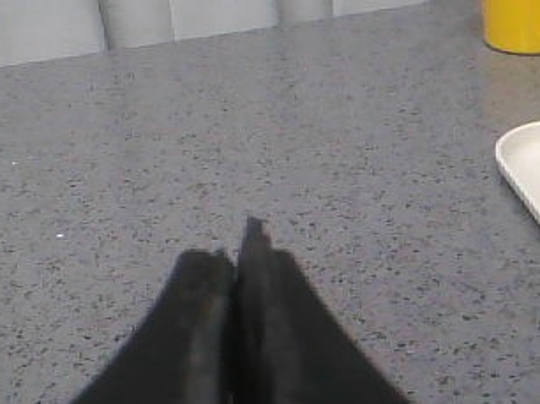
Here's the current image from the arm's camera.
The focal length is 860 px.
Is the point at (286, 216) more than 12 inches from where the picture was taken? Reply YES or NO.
YES
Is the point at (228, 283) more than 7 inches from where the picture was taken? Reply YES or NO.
NO
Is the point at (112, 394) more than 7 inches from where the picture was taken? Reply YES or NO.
NO
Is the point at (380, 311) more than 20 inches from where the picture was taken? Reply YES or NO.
NO
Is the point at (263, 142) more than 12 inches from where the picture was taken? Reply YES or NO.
YES
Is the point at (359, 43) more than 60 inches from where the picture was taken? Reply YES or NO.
NO
